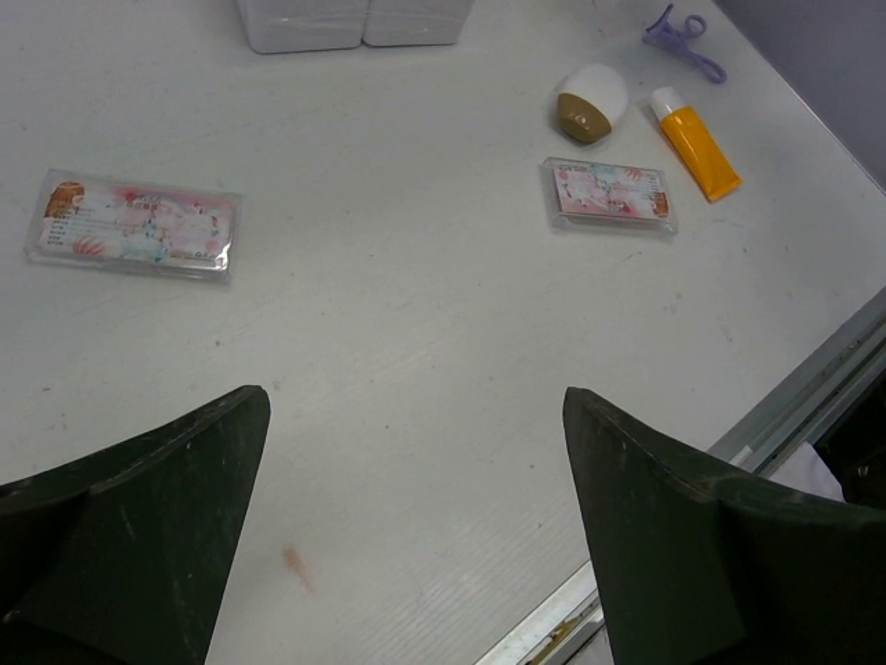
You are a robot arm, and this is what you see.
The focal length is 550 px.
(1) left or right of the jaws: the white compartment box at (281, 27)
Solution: Pretty sure it's left.
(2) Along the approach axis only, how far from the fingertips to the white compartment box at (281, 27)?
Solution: Approximately 359 mm.
